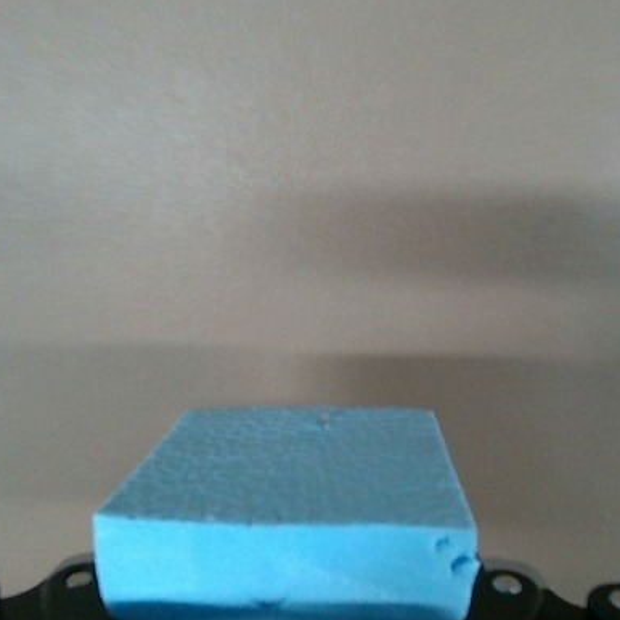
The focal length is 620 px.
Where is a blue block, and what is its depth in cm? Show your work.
Pixel: (283, 546)
Edge pixels: (95, 546), (476, 546)
Apparent size = 476 - 95 = 381 px
Physical size ~ 6.2 cm
Depth = focal length * physical size / apparent size = 620 * 6.2 / 381 = 10.1 cm
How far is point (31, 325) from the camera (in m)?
0.223
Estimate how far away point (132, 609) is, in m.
0.102
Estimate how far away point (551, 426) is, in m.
0.231
